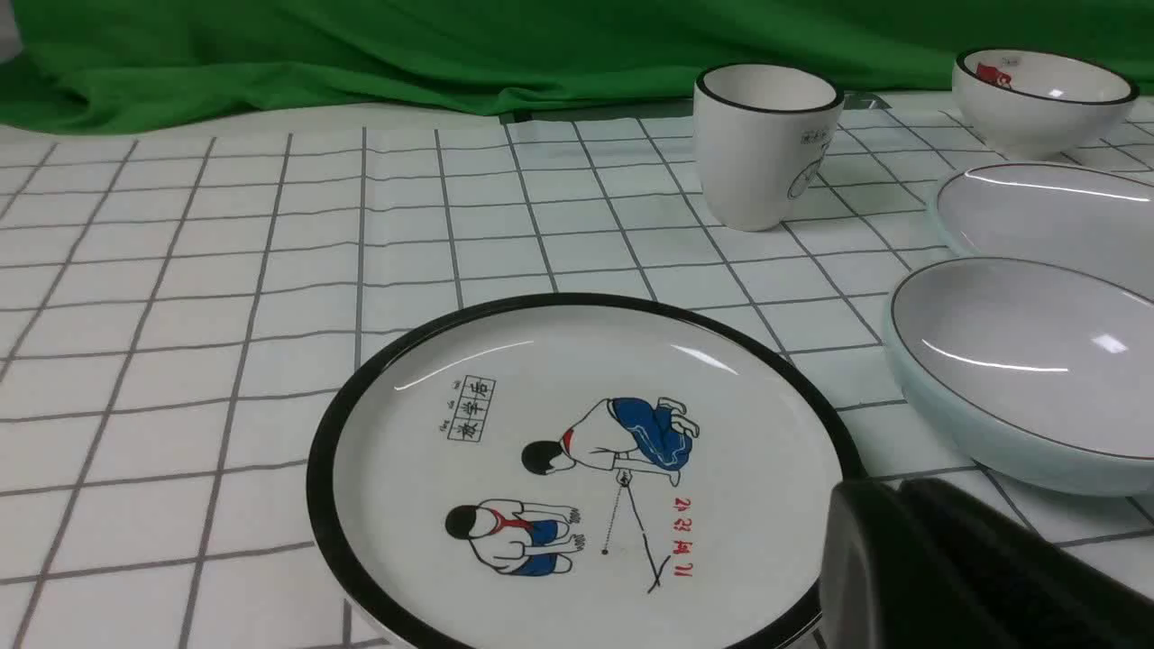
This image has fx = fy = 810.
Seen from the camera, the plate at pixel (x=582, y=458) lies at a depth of 307 mm.
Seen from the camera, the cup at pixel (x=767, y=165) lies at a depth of 431 mm.
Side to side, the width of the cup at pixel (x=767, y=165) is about 69 mm.
